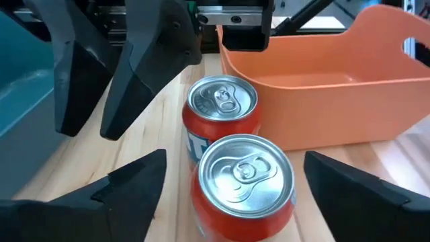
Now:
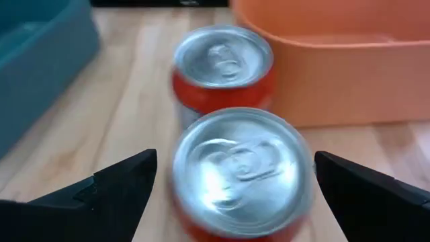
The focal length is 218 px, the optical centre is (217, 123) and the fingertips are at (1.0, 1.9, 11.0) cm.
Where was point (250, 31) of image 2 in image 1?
[238, 79]
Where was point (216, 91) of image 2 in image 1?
[220, 123]
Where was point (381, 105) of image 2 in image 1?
[347, 129]
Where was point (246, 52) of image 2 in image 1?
[239, 94]
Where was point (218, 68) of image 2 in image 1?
[219, 107]
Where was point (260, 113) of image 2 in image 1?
[254, 138]
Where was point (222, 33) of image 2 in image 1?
[219, 81]
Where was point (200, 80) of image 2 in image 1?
[207, 116]
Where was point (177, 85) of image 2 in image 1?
[188, 120]
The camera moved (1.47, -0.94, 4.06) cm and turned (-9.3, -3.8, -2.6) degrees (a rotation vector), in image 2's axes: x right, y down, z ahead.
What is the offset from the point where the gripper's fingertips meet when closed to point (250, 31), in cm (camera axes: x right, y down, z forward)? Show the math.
Match in image 1: (238, 79)
Lens distortion: small
Corrected for the turn = (238, 79) rotated by (9.3, 3.8, 2.6) degrees = (257, 41)
Parallax in y = 41 - 31 = 10 px
Pixels from centre = 41 - 123 = -82 px
Depth = (focal length × move down - pixels from centre × move ahead) / parallax = (218 × (-0.94) - (-82) × 4.06) / 10 = (-204.92 - (-332.92)) / 10 = 128 / 10 = 12.8 cm
Right of the camera = (x - centre x) × depth / focal length = (250 - 217) × 12.8 / 218 = 1.9 cm
Down from the camera = (y - centre y) × depth / focal length = (31 - 123) × 12.8 / 218 = -5.4 cm
From the fingertips = (right, down, depth) - fingertips = (1.9, -5.4, 12.8) - (1.0, 1.9, 11.0) = (0.9, -7.3, 1.8) cm
If I closed now, would that point be between the fingertips? no
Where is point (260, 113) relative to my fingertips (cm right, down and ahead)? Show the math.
Match in image 1: (254, 138)
Lens distortion: small, but the point shifts too little to triangulate reliably
Estimated depth ≈ 9.5 cm
Right of the camera = (x - centre x) × depth / focal length = (260 - 217) × 9.5 / 218 = 1.9 cm
Down from the camera = (y - centre y) × depth / focal length = (113 - 123) × 9.5 / 218 = -0.4 cm
From the fingertips = (right, down, depth) - fingertips = (1.9, -0.4, 9.5) - (1.0, 1.9, 11.0) = (0.9, -2.3, -1.5) cm
If I closed now, would that point be between the fingertips? no
